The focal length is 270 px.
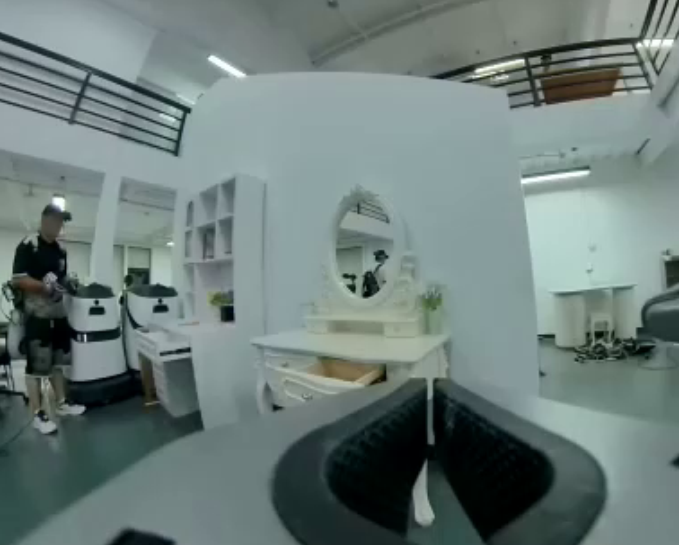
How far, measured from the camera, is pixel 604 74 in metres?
1.563

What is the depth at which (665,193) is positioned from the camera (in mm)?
1762

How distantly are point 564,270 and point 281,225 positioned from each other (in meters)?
3.529

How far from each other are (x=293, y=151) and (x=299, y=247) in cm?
75.8

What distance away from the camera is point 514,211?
1.053 m

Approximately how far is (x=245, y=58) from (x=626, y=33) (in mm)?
5957

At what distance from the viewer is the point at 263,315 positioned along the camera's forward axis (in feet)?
7.085

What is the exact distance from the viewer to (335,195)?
1733mm

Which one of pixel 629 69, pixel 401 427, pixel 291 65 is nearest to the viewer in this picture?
pixel 401 427

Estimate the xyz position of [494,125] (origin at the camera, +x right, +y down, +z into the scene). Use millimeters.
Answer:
(764, -766, 1097)

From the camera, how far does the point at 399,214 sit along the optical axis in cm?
142.2

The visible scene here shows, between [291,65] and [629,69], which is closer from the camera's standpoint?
[629,69]

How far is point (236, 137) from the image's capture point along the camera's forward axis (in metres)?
2.611

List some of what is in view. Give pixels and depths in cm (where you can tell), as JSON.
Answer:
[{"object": "white partition wall", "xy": [370, 157], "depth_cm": 156.3}, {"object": "drawer", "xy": [331, 373]}]

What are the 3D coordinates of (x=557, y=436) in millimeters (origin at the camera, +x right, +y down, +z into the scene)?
(53, 46, 51)

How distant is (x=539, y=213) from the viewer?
2989 millimetres

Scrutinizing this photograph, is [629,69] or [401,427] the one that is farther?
[629,69]

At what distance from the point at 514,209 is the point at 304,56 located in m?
6.050
